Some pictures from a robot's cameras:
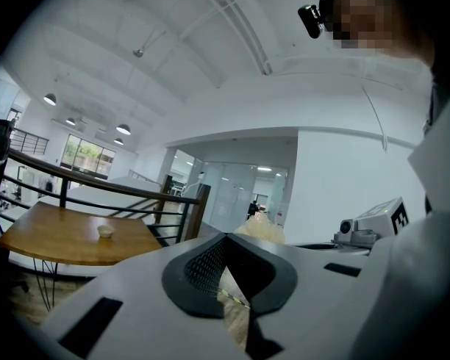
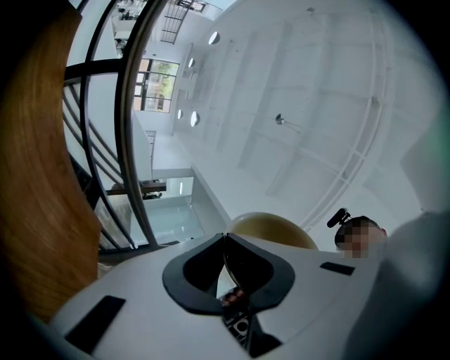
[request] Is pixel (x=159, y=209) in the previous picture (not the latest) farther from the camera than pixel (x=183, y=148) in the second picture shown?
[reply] No
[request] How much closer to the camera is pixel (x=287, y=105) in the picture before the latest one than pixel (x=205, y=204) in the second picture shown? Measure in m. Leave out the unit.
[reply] 2.44
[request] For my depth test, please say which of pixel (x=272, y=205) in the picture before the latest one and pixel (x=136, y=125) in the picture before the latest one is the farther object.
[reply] pixel (x=136, y=125) in the picture before the latest one
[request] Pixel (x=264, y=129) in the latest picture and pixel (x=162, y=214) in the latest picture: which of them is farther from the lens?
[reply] pixel (x=162, y=214) in the latest picture
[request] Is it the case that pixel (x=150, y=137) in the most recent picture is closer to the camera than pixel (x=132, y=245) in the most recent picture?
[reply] No
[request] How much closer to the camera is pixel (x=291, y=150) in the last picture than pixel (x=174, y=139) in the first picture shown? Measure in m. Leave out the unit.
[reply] 0.44
